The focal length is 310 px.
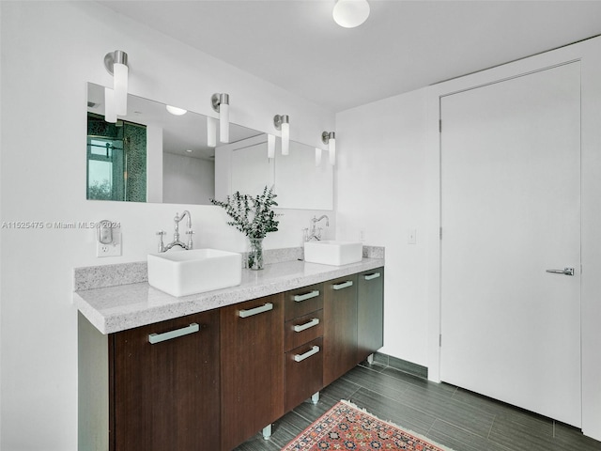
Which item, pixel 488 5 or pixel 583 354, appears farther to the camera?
pixel 583 354

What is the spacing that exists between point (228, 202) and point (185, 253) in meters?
0.48

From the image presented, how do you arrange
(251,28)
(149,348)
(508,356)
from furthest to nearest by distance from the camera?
(508,356), (251,28), (149,348)

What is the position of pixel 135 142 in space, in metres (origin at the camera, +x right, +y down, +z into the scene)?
(-0.88, -0.44, 1.63)

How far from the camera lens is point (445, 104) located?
2281 millimetres

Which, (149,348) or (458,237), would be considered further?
(458,237)

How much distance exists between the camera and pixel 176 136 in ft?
5.88

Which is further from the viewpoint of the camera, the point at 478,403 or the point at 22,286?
the point at 478,403

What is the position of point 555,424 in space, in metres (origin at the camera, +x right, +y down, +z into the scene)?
(1.54, 1.20, 1.84)

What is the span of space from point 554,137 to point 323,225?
171 centimetres

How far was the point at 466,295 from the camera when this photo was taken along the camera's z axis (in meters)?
2.19

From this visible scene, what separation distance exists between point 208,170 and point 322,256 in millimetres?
1012

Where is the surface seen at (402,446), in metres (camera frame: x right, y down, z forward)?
(0.54, 1.18, 1.63)

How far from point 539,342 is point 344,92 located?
2.21 meters

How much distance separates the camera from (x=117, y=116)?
5.02 ft

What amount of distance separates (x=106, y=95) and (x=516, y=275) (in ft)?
8.53

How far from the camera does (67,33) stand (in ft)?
4.55

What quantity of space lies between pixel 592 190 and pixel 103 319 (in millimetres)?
2482

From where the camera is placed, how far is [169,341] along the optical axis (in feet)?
3.99

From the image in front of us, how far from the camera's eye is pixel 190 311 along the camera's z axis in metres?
1.26

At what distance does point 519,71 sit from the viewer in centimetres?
196

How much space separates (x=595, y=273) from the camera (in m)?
1.72

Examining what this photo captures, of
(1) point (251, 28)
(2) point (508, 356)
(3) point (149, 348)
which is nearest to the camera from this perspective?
(3) point (149, 348)
